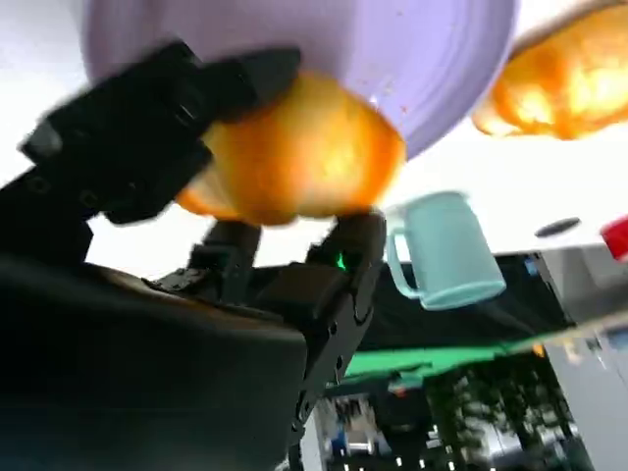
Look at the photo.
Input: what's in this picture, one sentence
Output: A black robotic gripper holds an orange-brown bread-like item next to a purple plate on a white table, with a light teal mug nearby.
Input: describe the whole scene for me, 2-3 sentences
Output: A black gripper has hold of a shiny orange-brown item that looks like a bread roll, by a purple plate on a white surface. A similar item sits at the right, with a pale teal mug and part of a red object also in view. Beyond the table edge there's a blurry background with a green strip and some dark, cluttered areas.
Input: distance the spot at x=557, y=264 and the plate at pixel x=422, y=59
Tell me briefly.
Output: I'd say 81 inches.
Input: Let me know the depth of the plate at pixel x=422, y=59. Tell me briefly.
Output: 8 inches.
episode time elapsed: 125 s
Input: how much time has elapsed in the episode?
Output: 125 s have elapsed.
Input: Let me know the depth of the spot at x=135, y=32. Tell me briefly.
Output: That's 7 inches.
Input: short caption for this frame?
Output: Gripper holding a bread roll
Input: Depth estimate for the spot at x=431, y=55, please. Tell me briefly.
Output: 8 inches from the camera.
